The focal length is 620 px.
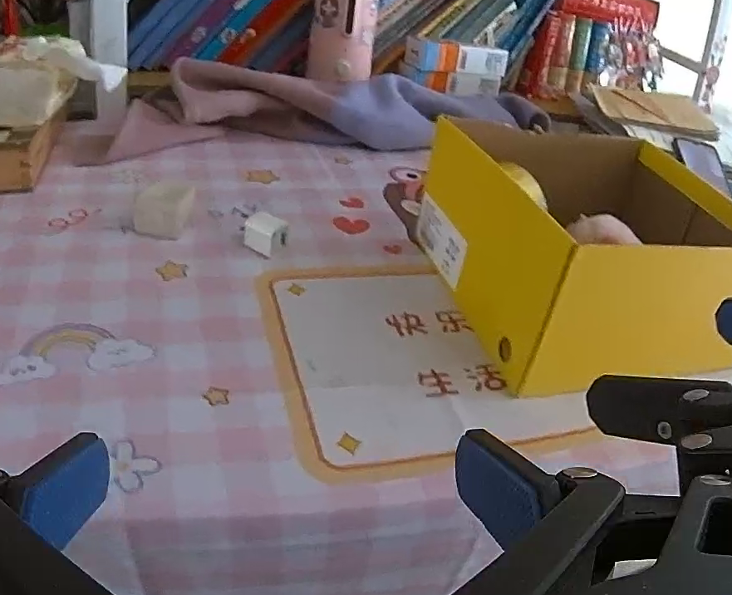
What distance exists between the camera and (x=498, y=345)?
422 millimetres

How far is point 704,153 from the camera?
731 mm

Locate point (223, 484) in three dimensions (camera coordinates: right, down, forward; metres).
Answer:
(-0.073, 0.098, 0.307)

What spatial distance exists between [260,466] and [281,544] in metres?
0.044

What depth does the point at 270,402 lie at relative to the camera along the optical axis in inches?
14.29

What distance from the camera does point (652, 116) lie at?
771mm

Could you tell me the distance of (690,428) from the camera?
0.136m

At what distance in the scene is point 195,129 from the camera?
0.670 meters

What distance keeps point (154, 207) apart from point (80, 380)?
0.189m

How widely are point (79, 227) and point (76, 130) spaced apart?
0.809 ft

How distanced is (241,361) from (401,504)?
0.461 ft

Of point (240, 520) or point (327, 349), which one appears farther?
point (327, 349)

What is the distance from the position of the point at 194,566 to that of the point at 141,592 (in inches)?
1.66

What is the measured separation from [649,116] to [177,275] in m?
0.665

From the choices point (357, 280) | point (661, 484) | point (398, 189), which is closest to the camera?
point (661, 484)

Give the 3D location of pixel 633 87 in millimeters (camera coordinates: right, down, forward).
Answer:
(448, -337, 914)

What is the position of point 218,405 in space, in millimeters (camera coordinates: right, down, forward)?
(-86, 63, 354)

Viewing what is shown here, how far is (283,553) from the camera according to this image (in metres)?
0.310

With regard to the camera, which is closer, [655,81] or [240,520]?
[240,520]

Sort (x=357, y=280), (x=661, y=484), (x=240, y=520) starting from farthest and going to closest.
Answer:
(x=357, y=280)
(x=661, y=484)
(x=240, y=520)

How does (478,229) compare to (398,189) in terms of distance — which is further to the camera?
(398,189)

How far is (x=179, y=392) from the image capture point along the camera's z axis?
0.355 meters

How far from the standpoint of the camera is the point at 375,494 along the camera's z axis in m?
0.319
